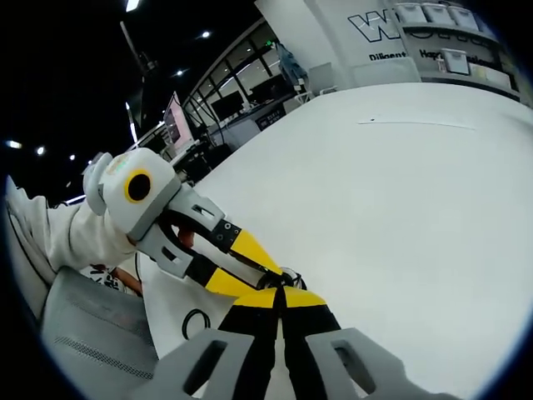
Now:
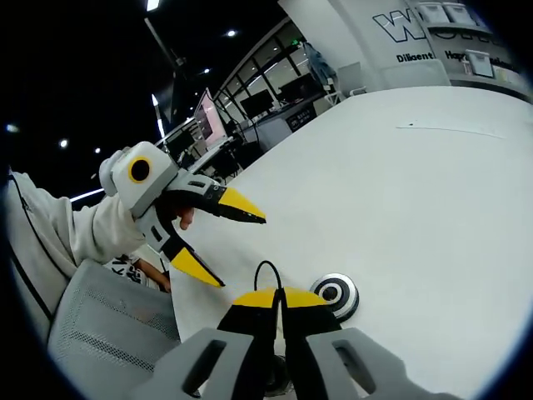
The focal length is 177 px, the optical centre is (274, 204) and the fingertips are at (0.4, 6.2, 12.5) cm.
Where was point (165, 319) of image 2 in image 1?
[141, 324]
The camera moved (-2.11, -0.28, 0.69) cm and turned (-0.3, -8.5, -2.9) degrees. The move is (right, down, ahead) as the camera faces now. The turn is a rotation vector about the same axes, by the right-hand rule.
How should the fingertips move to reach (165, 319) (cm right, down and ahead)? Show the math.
Match in image 1: (141, 324)
Lens distortion: too large to triangulate
Estimated depth ≈ 19.9 cm
Right of the camera ≈ -17.7 cm
Down from the camera ≈ 18.6 cm
From the fingertips = (right, down, depth) - fingertips = (-17.7, 18.6, 19.9) - (0.4, 6.2, 12.5) = (-18.1, 12.4, 7.4) cm
Between the fingers? no
